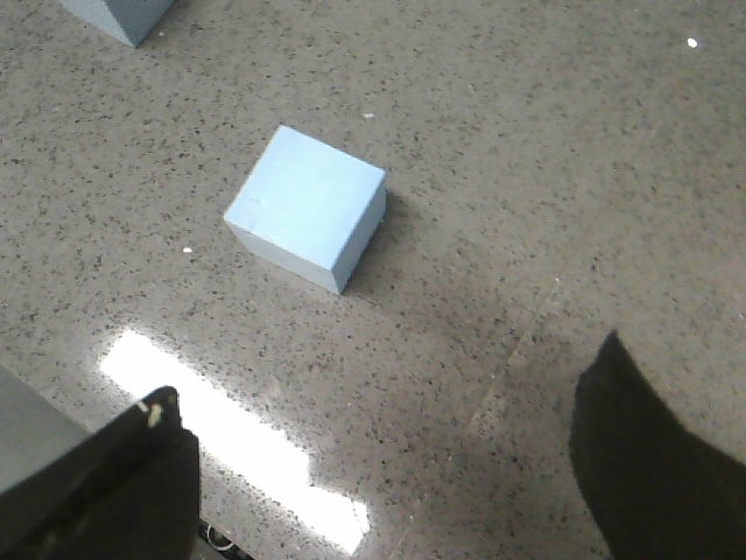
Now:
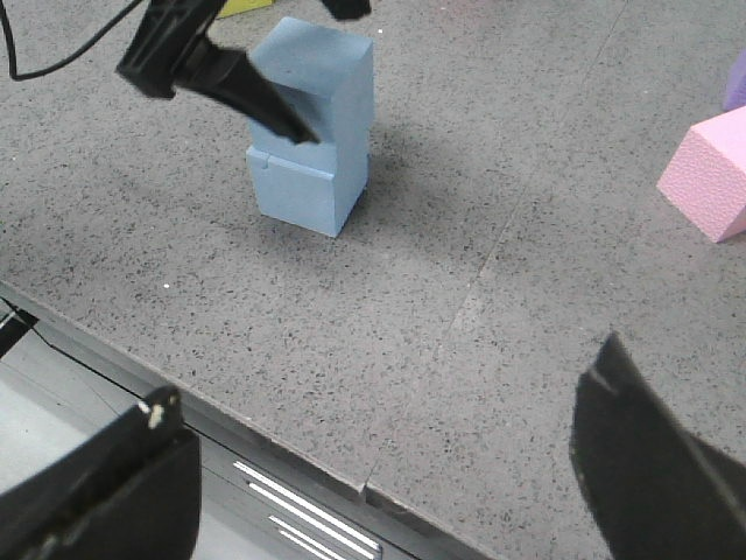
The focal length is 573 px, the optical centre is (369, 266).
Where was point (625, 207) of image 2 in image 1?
[709, 274]
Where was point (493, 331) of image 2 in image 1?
[514, 445]
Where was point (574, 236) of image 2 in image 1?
[634, 315]
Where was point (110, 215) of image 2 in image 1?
[71, 240]
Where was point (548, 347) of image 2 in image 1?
hidden
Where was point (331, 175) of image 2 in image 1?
[331, 262]
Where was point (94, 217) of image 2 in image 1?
[53, 243]
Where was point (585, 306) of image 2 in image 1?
hidden
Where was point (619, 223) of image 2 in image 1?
[696, 299]
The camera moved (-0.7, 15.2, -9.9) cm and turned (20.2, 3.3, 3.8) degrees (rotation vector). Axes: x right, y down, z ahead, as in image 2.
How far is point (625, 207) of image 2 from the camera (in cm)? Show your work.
In image 1: (709, 274)
Lens distortion: small
With the camera's turn undone = (709, 274) rotated by (-20.2, -3.3, -3.8) degrees = (692, 459)
Shift in y = 459 - 207 = 252 px
Pixels from centre = 459 - 266 = 193 px
Depth = (focal length × move down - pixels from centre × move ahead) / shift = (573 × 15.2 - 193 × (-9.9)) / 252 = (8709.6 - (-1910.7)) / 252 = 10620.3 / 252 = 42.1 cm
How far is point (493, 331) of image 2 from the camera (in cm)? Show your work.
In image 1: (514, 445)
Lens distortion: small
With the camera's turn undone = (514, 445) rotated by (-20.2, -3.3, -3.8) degrees = (525, 689)
Shift in y = 689 - 331 = 358 px
Pixels from centre = 689 - 266 = 423 px
Depth = (focal length × move down - pixels from centre × move ahead) / shift = (573 × 15.2 - 423 × (-9.9)) / 358 = (8709.6 - (-4187.7)) / 358 = 12897.3 / 358 = 36.0 cm
